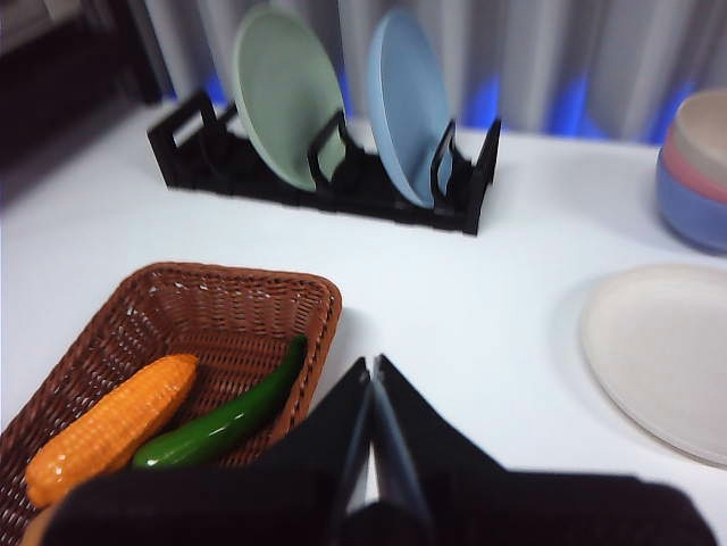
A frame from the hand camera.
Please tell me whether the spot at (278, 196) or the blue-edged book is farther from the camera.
not in frame
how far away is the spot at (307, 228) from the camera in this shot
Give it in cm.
60.0
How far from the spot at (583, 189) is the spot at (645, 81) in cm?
15.7
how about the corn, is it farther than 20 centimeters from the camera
yep
